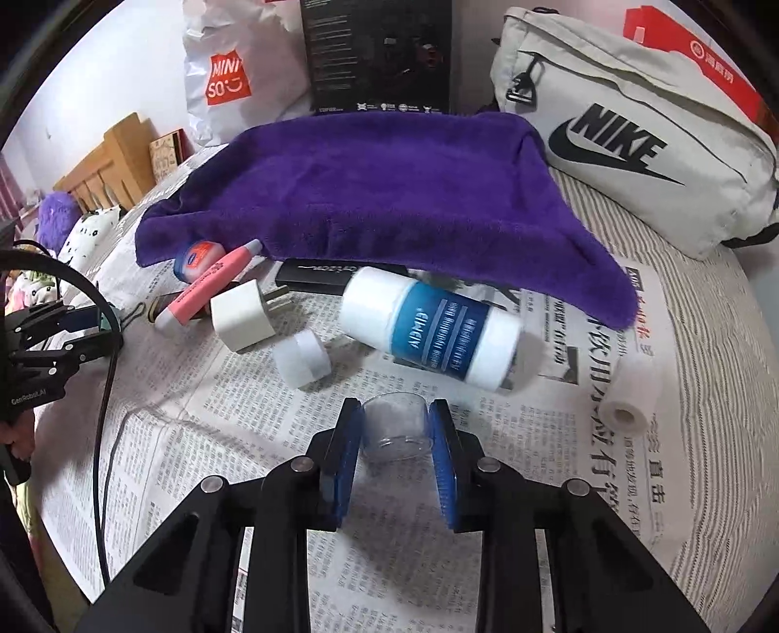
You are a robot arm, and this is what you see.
- will need to grip the blue label at 436,332, how wide is it
In centimetres, please. Number only.
= 3.3
- How do the box at 363,75 and the blue label at 436,332 compare, which is closer to the camera?
= blue label
